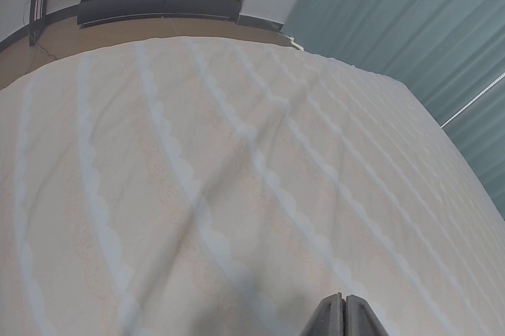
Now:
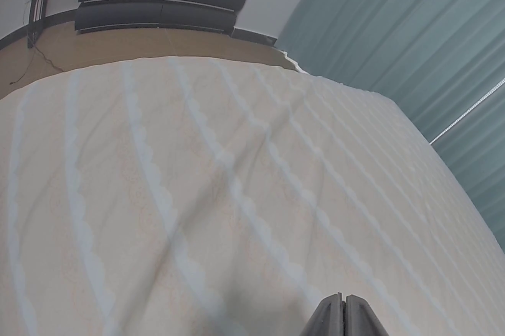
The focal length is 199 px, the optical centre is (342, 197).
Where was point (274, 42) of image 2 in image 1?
[281, 27]
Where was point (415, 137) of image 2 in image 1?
[427, 120]
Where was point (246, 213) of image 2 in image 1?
[271, 185]
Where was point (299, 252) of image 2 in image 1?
[323, 225]
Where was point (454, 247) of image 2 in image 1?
[468, 229]
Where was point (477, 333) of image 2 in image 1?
[491, 315]
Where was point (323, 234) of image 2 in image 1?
[346, 208]
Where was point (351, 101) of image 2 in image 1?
[364, 83]
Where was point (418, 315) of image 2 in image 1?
[437, 292]
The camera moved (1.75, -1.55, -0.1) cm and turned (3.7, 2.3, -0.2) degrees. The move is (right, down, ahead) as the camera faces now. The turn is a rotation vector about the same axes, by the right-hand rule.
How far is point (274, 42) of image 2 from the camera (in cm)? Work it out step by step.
Match in image 1: (281, 27)
Lens distortion: too large to triangulate
Depth ≈ 156.1 cm
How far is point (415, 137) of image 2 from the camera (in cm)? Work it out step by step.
Match in image 1: (427, 120)
Lens distortion: too large to triangulate
Depth ≈ 80.7 cm
